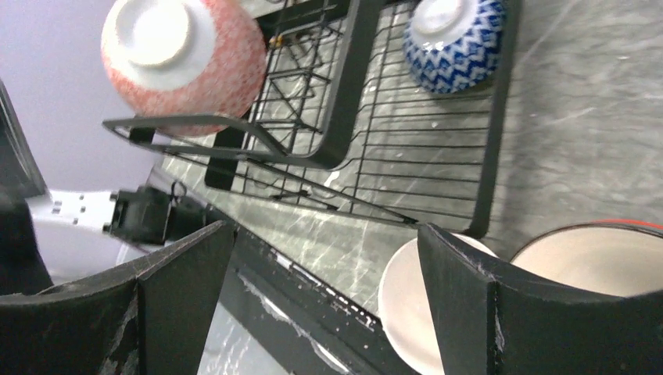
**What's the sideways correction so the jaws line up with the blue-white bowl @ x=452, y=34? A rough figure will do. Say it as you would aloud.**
Right by eleven centimetres

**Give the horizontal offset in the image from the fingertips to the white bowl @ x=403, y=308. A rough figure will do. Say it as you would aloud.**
Right by seven centimetres

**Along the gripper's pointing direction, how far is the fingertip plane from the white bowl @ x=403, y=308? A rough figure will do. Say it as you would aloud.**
Three centimetres

